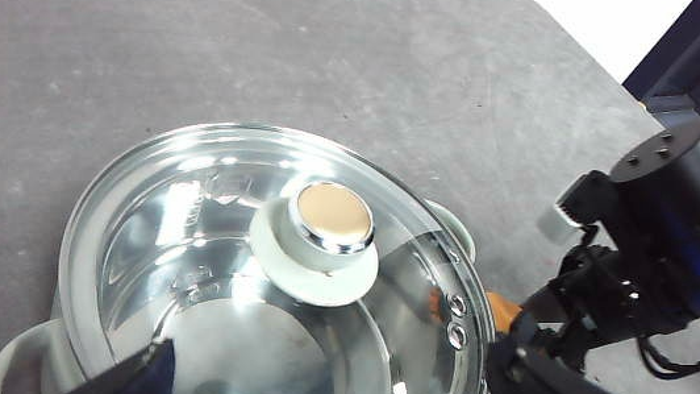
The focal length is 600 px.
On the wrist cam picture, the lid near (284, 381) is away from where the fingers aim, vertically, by 0.172 m down.
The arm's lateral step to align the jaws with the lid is 0.034 m to the left.
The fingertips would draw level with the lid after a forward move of 0.243 m.
